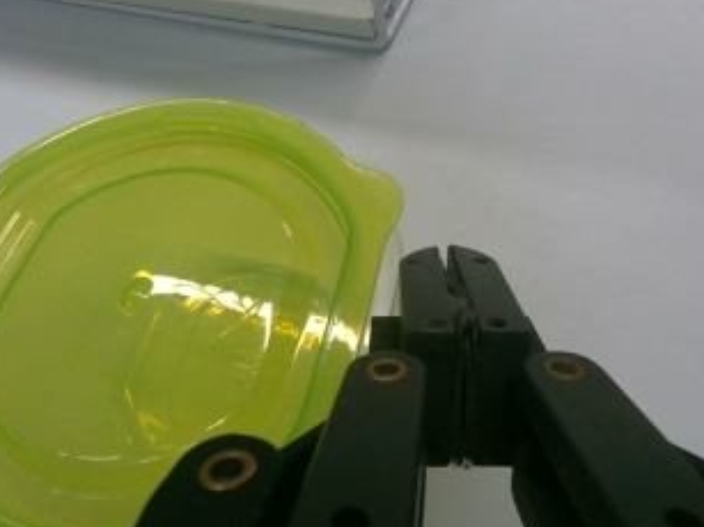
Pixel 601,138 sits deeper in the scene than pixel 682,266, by 3 centimeters.
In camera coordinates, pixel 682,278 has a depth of 15 centimeters.
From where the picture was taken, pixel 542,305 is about 15 centimeters away.
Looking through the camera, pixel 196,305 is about 17 centimeters away.
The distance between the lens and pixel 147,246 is 19 centimeters.
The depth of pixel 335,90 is 21 centimeters.
